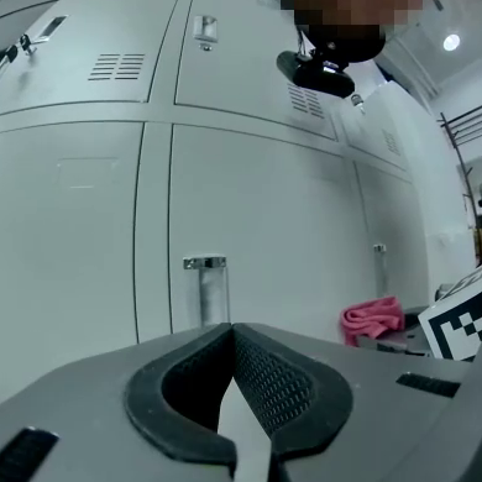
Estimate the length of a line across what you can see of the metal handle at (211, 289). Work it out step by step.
Real span ≈ 3.6 cm
Endpoints: (190, 291), (228, 289)
Span in the image = √((228 - 190)² + (291 - 289)²) = 38 px
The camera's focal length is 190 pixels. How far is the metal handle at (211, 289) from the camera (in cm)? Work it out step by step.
Distance = focal length × real span / span in the image = 190 × 3.6 / 38 = 18.0 cm
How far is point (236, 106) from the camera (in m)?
0.22
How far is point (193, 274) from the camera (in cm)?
16.5
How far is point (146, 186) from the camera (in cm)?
16.5
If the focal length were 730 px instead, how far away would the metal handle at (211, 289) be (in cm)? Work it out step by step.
Distance = focal length × real span / span in the image = 730 × 3.6 / 38 = 69.2 cm
